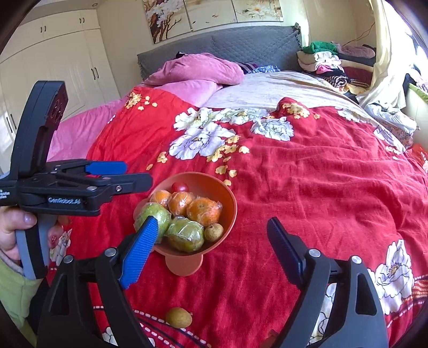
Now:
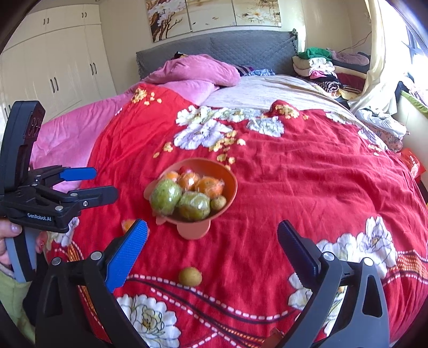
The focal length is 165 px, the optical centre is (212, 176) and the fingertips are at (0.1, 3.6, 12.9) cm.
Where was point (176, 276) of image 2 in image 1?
[164, 315]
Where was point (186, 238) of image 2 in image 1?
[175, 273]
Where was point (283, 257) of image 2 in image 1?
[288, 302]
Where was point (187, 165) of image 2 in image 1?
[180, 180]
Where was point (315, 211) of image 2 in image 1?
[331, 241]
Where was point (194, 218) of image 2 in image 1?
[184, 250]
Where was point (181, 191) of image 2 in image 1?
[170, 216]
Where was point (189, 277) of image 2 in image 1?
[176, 320]
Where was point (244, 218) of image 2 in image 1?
[244, 252]
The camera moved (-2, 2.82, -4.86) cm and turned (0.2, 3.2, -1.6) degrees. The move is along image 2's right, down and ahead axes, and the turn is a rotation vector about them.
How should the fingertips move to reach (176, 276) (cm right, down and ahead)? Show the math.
Match in image 1: (164, 315)
Lens distortion: too large to triangulate
Estimated depth ≈ 17.5 cm
Right of the camera ≈ -4.5 cm
Down from the camera ≈ 12.5 cm
From the fingertips = (right, down, depth) − fingertips = (-4.5, 12.5, 17.5) − (0.1, 3.6, 12.9) = (-4.6, 8.9, 4.6) cm
Would the fingertips close on that exact spot? no
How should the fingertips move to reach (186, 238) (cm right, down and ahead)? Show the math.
Match in image 1: (175, 273)
Lens distortion: too large to triangulate
Estimated depth ≈ 20.5 cm
Right of the camera ≈ -3.4 cm
Down from the camera ≈ 8.2 cm
From the fingertips = (right, down, depth) − fingertips = (-3.4, 8.2, 20.5) − (0.1, 3.6, 12.9) = (-3.5, 4.6, 7.6) cm
Would the fingertips close on that exact spot? no
